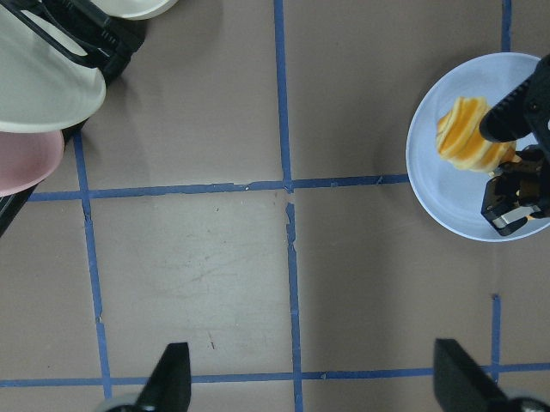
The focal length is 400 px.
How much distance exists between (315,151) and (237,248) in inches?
5.77

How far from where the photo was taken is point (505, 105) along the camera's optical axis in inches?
9.93

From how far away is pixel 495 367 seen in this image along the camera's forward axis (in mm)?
485

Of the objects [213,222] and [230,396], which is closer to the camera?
[213,222]

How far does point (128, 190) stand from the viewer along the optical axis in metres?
0.469

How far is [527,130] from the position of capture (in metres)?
0.253

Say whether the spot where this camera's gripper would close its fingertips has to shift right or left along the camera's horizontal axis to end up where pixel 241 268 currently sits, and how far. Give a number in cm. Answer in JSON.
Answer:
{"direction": "left", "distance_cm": 5.6}

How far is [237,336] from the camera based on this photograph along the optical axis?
19.31 inches

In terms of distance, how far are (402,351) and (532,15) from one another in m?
0.407

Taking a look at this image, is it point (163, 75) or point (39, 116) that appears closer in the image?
point (39, 116)

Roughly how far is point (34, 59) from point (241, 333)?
383 millimetres

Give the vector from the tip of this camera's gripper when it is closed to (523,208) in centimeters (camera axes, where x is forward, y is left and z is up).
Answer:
(15.3, -18.1, 5.7)

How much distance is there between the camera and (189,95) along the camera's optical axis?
1.478ft

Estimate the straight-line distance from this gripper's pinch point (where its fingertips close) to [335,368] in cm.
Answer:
36.6

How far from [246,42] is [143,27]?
0.115 meters

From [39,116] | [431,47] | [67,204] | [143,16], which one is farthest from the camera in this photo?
[67,204]

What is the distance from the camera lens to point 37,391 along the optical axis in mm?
510

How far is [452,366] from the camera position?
130 mm

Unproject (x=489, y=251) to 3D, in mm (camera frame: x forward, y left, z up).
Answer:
(465, -247, -51)

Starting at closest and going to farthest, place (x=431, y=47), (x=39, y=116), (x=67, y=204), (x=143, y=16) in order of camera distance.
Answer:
1. (x=39, y=116)
2. (x=143, y=16)
3. (x=431, y=47)
4. (x=67, y=204)

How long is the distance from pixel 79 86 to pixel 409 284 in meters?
0.431

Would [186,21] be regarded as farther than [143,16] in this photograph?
Yes

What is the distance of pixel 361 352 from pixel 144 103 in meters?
0.391

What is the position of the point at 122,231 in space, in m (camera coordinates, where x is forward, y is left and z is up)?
(0.476, 0.185, -0.028)

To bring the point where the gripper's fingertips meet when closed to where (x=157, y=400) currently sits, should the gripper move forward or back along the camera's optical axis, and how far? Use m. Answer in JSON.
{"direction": "back", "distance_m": 0.049}

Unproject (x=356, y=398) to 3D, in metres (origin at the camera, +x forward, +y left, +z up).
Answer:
(0.497, -0.098, -0.239)

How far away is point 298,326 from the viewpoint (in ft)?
1.594
